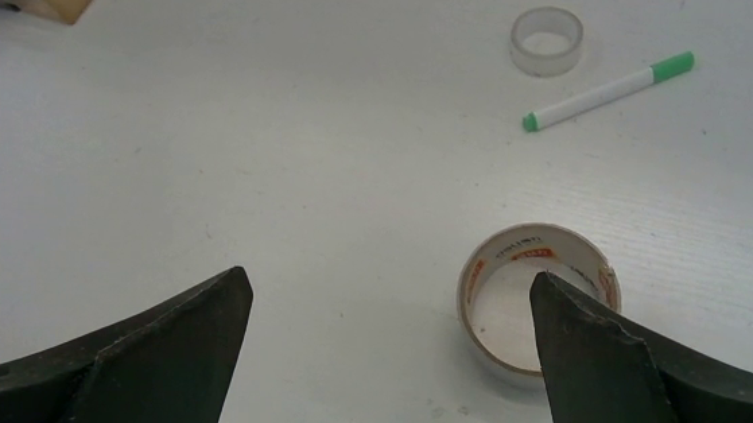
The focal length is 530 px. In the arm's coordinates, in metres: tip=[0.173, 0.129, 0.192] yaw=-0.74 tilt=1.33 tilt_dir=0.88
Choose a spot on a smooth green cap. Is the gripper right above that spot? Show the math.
Smooth green cap: at (678, 63)
Spot straight below the gripper: (462, 382)
Offset right in the picture ≈ 0.155 m
Offset up in the picture ≈ 0.204 m
Picture right, in the arm's axes = (cos(yaw), sin(yaw)) = (cos(-0.74), sin(-0.74)) = (0.738, -0.674)
Picture up, in the arm's axes = (-sin(yaw), cos(yaw)) = (0.674, 0.738)
Move = offset right × picture right + offset up × picture up = 0.155 × (0.738, -0.674) + 0.204 × (0.674, 0.738) = (0.252, 0.046) m
Goal = tip + move = (0.173, 0.129) + (0.252, 0.046) = (0.425, 0.175) m
Distance to move = √(0.252² + 0.046²) = 0.256 m
Lined up (within 0.02 m)? 0.256 ≥ 0.02, so no
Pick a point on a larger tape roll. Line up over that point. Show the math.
Larger tape roll: at (496, 278)
Spot straight below the gripper: (462, 382)
Offset right in the picture ≈ 0.023 m
Offset up in the picture ≈ 0.062 m
Picture right, in the arm's axes = (cos(yaw), sin(yaw)) = (cos(-0.74), sin(-0.74)) = (0.738, -0.674)
Picture up, in the arm's axes = (-sin(yaw), cos(yaw)) = (0.674, 0.738)
Move = offset right × picture right + offset up × picture up = 0.023 × (0.738, -0.674) + 0.062 × (0.674, 0.738) = (0.059, 0.030) m
Goal = tip + move = (0.173, 0.129) + (0.059, 0.030) = (0.232, 0.159) m
Distance to move = √(0.059² + 0.030²) = 0.066 m
Lined up before moving (within 0.02 m)? 0.066 ≥ 0.02, so no
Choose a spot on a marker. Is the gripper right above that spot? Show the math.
Marker: at (538, 120)
Spot straight below the gripper: (462, 382)
Offset right in the picture ≈ 0.059 m
Offset up in the picture ≈ 0.169 m
Picture right, in the arm's axes = (cos(yaw), sin(yaw)) = (cos(-0.74), sin(-0.74)) = (0.738, -0.674)
Picture up, in the arm's axes = (-sin(yaw), cos(yaw)) = (0.674, 0.738)
Move = offset right × picture right + offset up × picture up = 0.059 × (0.738, -0.674) + 0.169 × (0.674, 0.738) = (0.157, 0.085) m
Goal = tip + move = (0.173, 0.129) + (0.157, 0.085) = (0.330, 0.214) m
Distance to move = √(0.157² + 0.085²) = 0.179 m
Lined up (within 0.02 m)? 0.179 ≥ 0.02, so no
